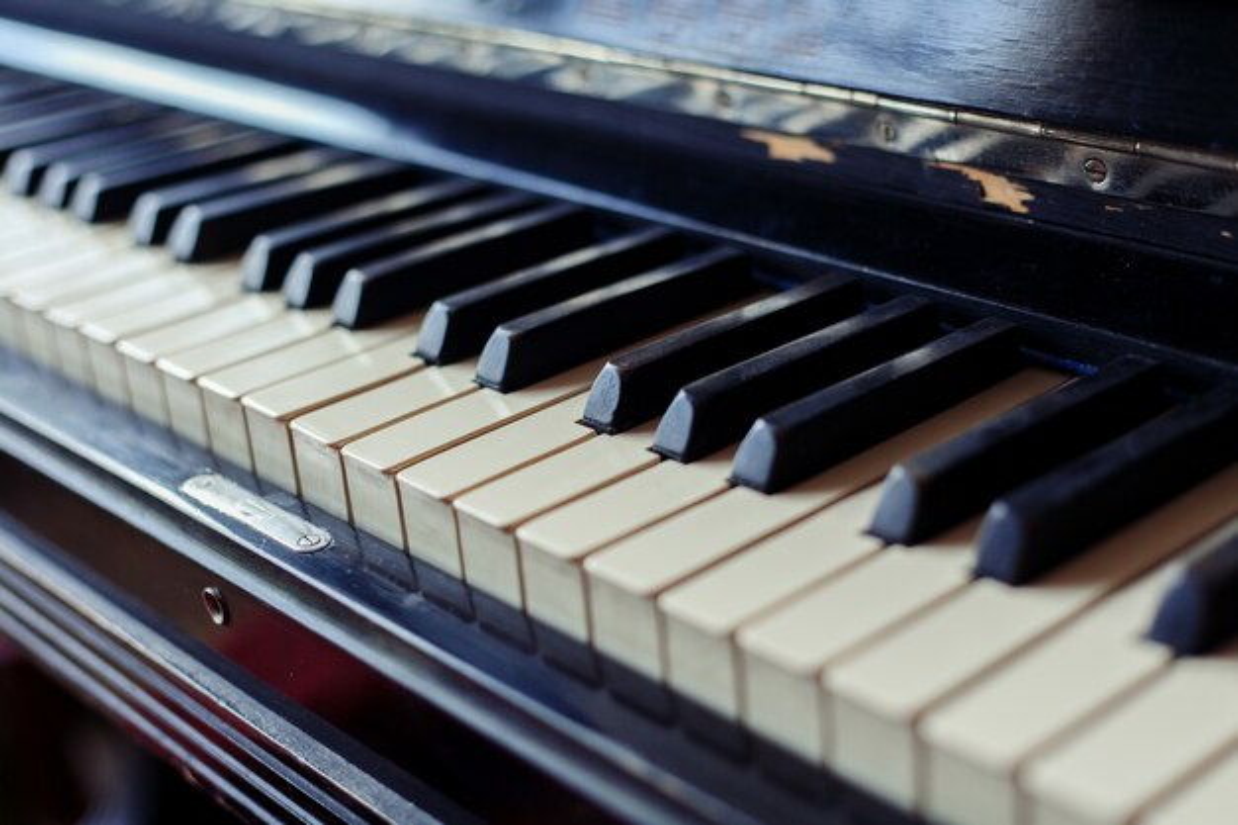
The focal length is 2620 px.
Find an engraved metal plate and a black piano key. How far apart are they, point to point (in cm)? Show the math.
Engraved metal plate: at (256, 513), depth ≈ 76.9 cm
Black piano key: at (1013, 450), depth ≈ 67.5 cm
Difference across the image ≈ 20.9 cm
Depth difference = 76.9 - 67.5 = 9.4 cm
Distance = √(difference across the image² + depth difference²) = √(20.9² + 9.4²) = 22.9 cm
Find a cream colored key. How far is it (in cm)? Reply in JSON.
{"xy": [748, 525], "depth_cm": 67.4}
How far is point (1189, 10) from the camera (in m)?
0.694
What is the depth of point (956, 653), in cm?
61.1
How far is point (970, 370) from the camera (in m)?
0.734
